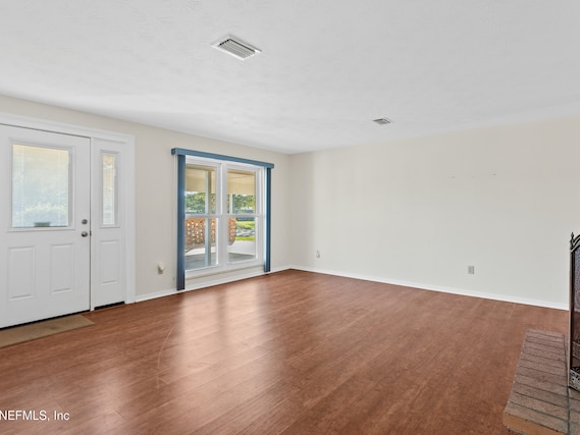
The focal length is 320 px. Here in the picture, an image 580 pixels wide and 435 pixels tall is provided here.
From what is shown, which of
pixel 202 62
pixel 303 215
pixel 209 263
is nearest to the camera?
pixel 202 62

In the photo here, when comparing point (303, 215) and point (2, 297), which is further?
point (303, 215)

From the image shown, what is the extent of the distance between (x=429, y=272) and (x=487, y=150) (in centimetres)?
197

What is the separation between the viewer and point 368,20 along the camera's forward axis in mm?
2051

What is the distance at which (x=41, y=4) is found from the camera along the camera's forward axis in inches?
73.1

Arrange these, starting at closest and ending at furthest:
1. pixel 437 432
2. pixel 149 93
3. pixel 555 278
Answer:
pixel 437 432
pixel 149 93
pixel 555 278

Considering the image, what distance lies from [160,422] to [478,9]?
3.06 meters

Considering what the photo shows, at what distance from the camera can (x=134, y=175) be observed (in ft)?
14.2

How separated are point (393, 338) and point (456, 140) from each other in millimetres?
3243

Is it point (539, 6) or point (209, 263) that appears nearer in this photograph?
point (539, 6)

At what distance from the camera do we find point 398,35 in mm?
2219

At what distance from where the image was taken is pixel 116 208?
4.19 meters

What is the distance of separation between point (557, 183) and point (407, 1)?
3587mm

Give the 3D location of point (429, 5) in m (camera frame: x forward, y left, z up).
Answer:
(1.90, -0.82, 1.24)

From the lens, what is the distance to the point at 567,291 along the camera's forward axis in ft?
13.3

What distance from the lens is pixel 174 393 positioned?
212 cm

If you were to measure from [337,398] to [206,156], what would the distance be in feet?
13.4

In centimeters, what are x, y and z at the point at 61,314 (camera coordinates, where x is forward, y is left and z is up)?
(369, 266, -113)

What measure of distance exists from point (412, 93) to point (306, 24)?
1675 mm

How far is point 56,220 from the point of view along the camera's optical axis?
3.68 meters

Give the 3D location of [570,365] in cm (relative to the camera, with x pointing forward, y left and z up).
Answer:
(179, -153, -81)

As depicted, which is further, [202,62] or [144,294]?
[144,294]

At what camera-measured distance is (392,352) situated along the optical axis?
279 centimetres
